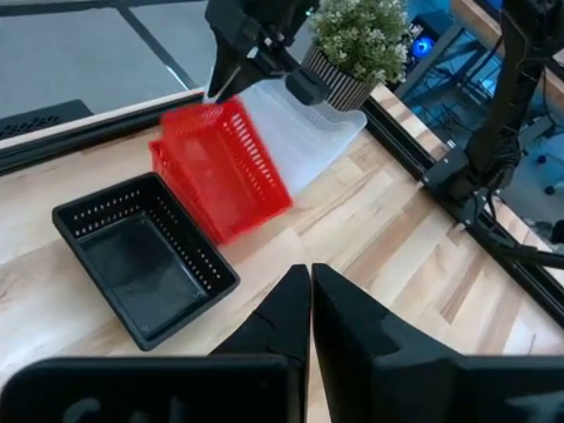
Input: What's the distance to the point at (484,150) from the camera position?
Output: 64.1 centimeters
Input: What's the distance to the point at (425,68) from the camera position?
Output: 251.7 centimeters
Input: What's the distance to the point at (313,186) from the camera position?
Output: 61.9 centimeters
